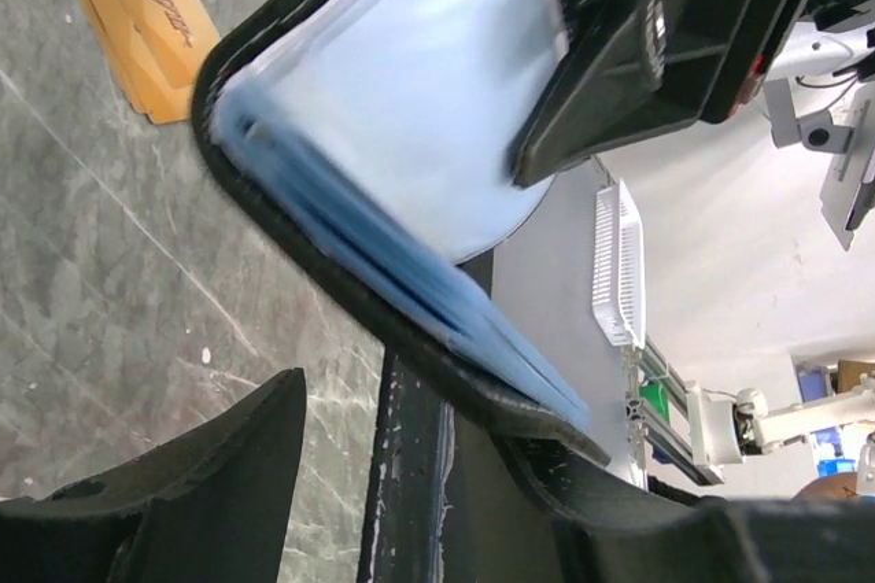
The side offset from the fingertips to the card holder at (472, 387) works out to 1.7 centimetres right.
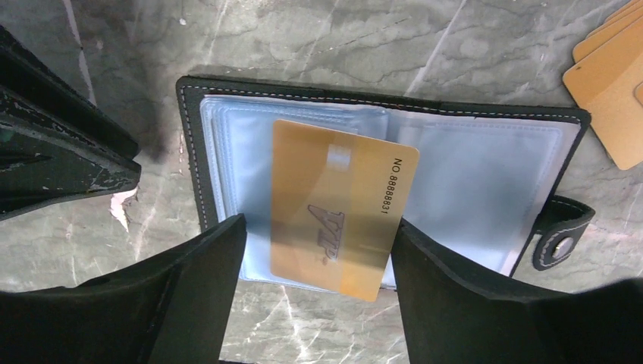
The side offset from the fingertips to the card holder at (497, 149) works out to 7.6 centimetres right.
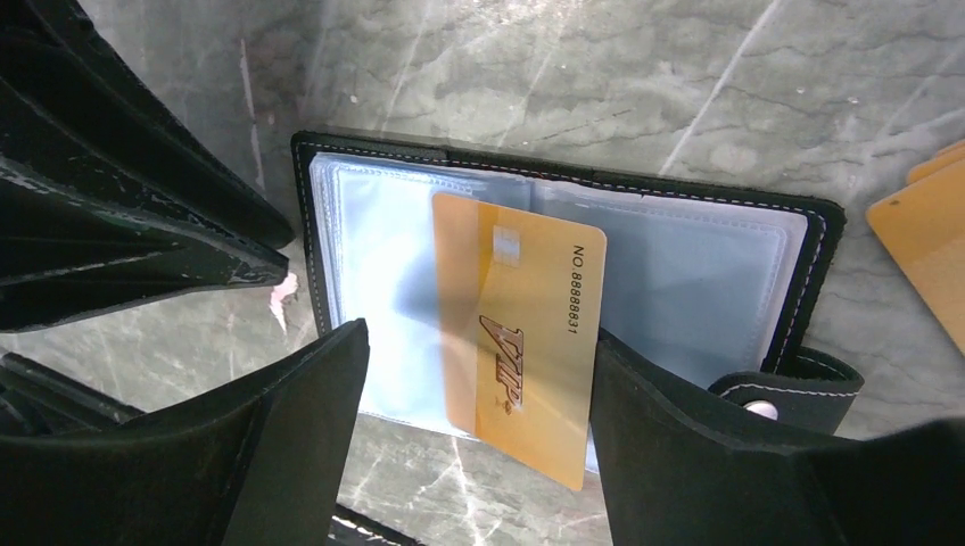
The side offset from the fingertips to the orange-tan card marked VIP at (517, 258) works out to 1.3 centimetres right.
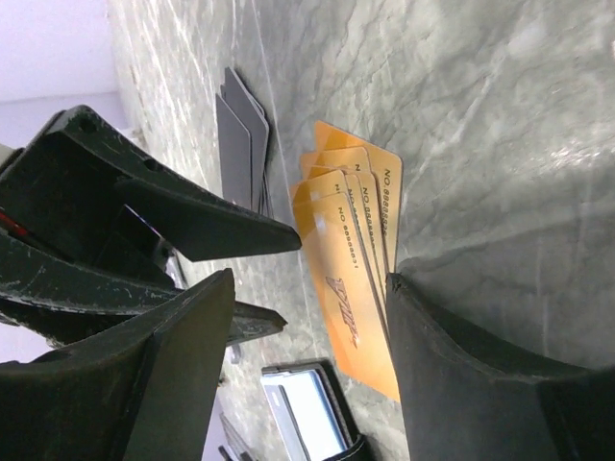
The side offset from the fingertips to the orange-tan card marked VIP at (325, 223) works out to 0.5 centimetres right.
